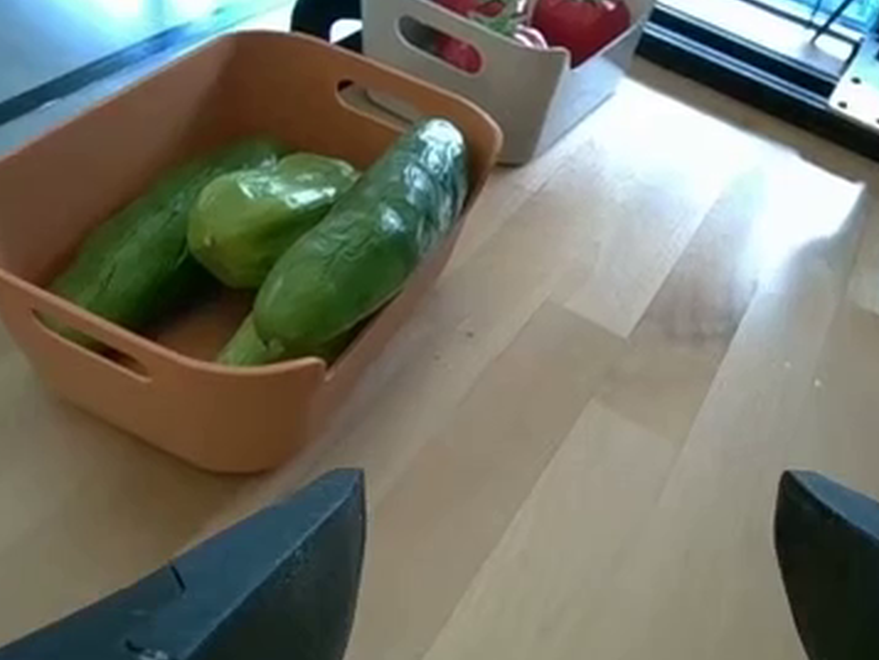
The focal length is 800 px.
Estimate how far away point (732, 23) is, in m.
0.68
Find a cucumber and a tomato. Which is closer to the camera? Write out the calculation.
Cucumber: pixel (348, 264), depth ≈ 27.9 cm
Tomato: pixel (582, 18), depth ≈ 54.4 cm
Depths: 27.9 < 54.4
Answer: cucumber
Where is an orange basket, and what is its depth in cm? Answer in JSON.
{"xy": [232, 419], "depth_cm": 27.4}
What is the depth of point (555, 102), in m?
0.47
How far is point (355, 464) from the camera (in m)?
0.33
